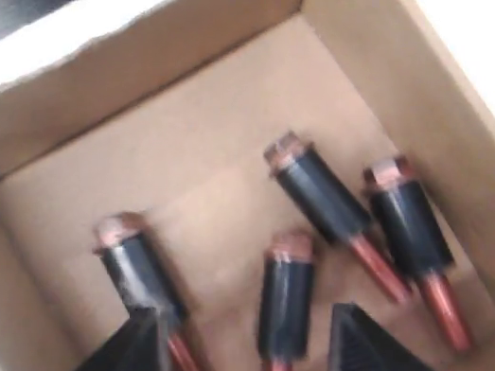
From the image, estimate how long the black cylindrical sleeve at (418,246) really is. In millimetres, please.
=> 34 mm
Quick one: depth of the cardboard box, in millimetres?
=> 189 mm
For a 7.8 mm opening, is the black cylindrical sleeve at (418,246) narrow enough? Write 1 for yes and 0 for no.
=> 0
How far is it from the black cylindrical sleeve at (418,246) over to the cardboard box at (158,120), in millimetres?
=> 112 mm
